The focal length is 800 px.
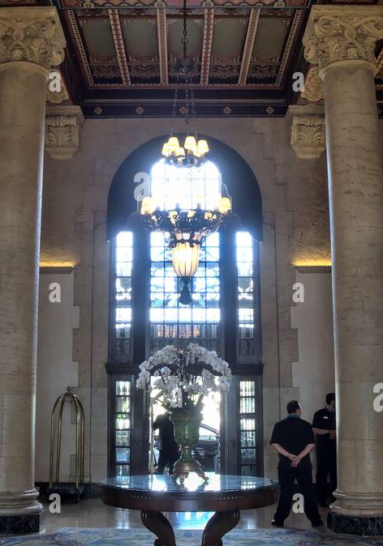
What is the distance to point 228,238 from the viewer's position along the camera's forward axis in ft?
46.1

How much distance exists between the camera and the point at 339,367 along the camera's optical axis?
30.2 ft

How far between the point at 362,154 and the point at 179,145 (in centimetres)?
216

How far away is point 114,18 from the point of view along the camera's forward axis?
1131 centimetres

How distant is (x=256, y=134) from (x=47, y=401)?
583cm

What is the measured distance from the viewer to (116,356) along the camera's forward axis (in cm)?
1363

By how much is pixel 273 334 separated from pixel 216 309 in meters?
1.09

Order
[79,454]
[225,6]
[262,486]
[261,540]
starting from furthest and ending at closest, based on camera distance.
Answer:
[79,454]
[225,6]
[261,540]
[262,486]

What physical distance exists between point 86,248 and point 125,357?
200 cm

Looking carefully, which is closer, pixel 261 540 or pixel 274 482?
pixel 274 482

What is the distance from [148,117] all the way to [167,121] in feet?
1.18

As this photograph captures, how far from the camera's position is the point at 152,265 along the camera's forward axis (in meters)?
14.1

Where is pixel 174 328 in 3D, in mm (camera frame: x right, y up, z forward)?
(-302, -946, 13835)

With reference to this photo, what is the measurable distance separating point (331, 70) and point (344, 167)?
134 centimetres

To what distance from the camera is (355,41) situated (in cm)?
981

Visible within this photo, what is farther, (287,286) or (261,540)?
(287,286)

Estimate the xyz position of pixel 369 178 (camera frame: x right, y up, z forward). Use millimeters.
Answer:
(2092, 1115, 9394)

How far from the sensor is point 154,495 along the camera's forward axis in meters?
6.14

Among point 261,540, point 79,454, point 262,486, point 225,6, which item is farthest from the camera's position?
point 79,454

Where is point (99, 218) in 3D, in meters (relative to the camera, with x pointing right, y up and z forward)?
(-1.61, 0.96, 13.92)

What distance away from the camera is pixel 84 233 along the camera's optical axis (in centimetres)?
1388

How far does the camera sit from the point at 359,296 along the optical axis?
909cm

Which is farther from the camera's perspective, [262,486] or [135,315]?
[135,315]
